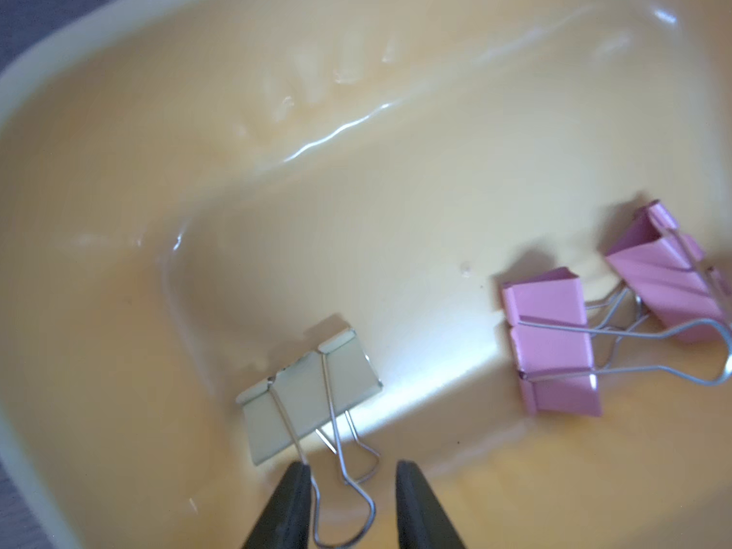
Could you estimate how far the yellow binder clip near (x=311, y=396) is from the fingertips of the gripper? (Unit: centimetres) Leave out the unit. 3.5
